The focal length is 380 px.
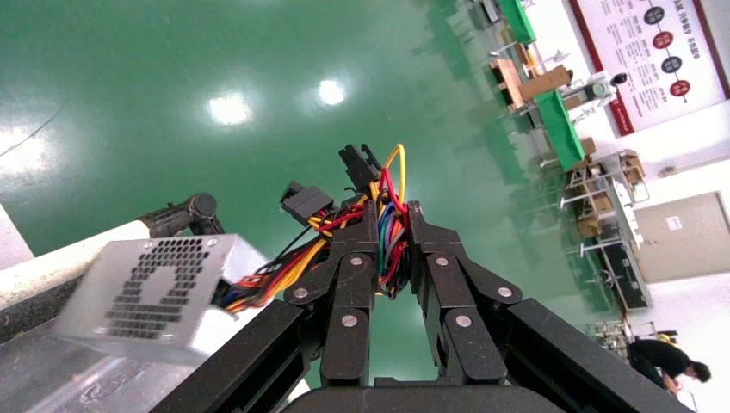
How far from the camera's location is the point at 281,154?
1751 mm

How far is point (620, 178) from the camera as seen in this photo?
4966mm

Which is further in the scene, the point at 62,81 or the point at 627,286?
the point at 627,286

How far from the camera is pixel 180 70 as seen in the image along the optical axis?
1.47 m

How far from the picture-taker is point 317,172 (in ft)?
6.26

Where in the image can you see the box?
(155, 292)

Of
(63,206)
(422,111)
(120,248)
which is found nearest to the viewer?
(120,248)

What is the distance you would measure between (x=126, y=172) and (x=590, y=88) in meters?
5.02

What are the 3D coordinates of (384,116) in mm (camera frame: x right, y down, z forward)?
(114, -636, 2541)

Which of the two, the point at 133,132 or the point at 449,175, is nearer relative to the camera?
the point at 133,132

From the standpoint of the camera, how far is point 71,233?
106.8 centimetres

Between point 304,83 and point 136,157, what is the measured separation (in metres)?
1.01

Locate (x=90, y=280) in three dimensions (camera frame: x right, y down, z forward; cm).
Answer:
(-23.2, 5.9, 31.1)

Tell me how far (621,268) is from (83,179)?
242.93 inches

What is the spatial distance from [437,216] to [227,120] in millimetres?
1655

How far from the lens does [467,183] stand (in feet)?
10.84

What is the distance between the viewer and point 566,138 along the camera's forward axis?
183.23 inches

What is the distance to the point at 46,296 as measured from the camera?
304 millimetres
